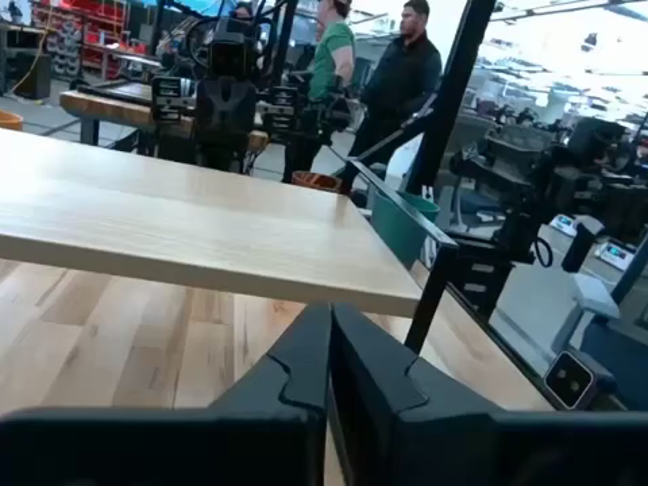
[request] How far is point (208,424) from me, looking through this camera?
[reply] 1.3 inches from the camera.
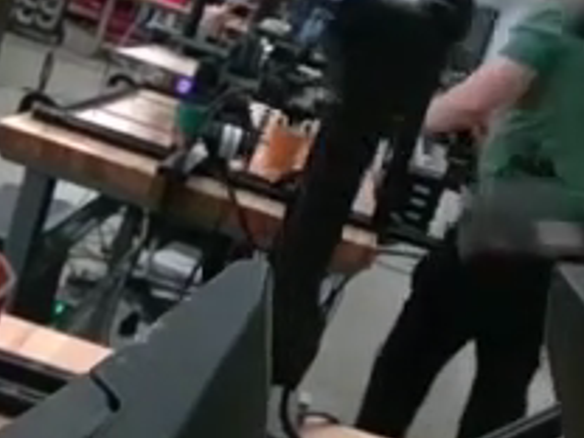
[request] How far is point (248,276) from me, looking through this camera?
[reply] 4.0 inches from the camera.
